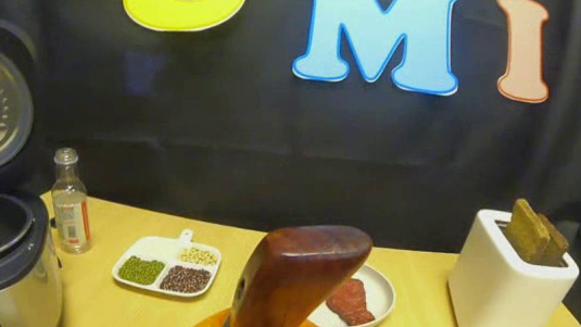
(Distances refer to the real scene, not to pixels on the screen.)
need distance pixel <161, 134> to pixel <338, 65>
43.4 centimeters

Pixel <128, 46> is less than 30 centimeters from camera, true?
no

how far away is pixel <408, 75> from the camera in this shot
74.4 centimeters

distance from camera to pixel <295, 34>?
71.7 centimeters

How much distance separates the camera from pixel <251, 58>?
72.6 centimeters

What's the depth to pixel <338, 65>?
73.7 centimeters

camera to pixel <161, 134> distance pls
75.6 centimeters

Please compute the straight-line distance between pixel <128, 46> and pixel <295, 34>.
38.1 centimeters

